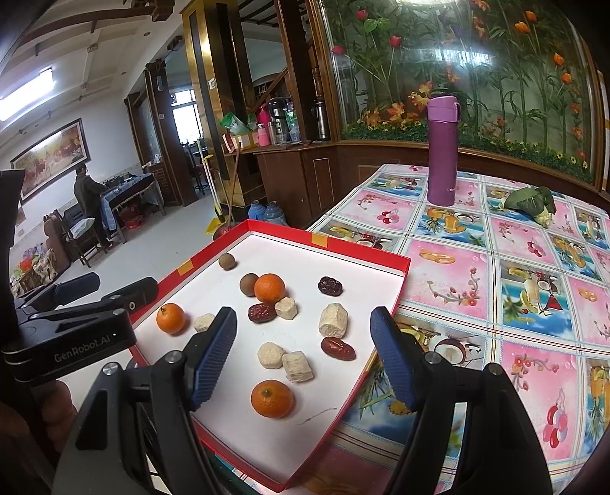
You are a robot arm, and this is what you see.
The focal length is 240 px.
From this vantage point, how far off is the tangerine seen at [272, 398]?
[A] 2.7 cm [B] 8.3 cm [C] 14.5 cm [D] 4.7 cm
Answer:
C
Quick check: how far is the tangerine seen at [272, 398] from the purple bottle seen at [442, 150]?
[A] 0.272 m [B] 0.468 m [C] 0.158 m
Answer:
B
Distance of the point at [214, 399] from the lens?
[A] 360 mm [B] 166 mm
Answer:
B
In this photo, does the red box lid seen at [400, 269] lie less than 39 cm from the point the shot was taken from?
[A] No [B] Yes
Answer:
B
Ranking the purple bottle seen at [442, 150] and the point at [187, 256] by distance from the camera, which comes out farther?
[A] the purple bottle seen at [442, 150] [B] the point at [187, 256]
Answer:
B
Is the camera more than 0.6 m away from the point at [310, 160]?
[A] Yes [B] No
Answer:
A
